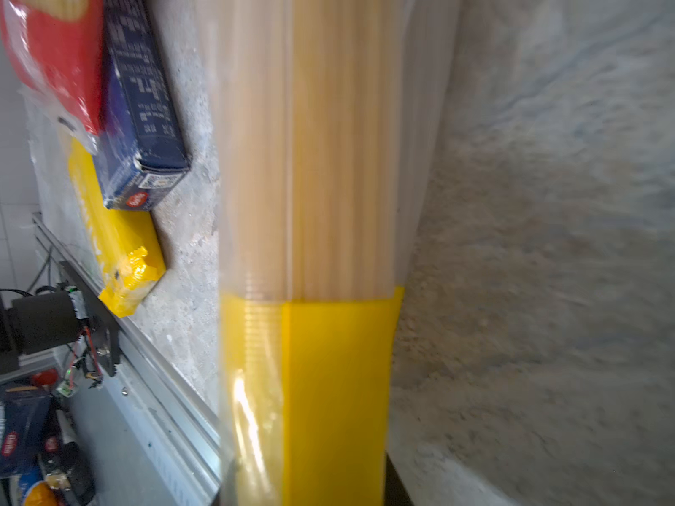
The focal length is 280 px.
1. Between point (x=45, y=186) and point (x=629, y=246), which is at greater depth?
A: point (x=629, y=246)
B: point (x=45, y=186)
B: point (x=45, y=186)
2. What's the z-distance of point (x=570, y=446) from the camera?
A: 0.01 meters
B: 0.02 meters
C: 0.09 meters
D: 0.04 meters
C: 0.09 meters
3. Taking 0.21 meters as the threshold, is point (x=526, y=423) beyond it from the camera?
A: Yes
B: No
B: No
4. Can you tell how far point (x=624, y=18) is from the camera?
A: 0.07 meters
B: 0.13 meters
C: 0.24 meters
A: 0.07 meters
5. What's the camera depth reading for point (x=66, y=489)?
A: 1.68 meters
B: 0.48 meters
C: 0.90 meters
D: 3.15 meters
B: 0.48 meters
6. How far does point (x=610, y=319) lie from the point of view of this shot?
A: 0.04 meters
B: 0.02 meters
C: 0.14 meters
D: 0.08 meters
D: 0.08 meters
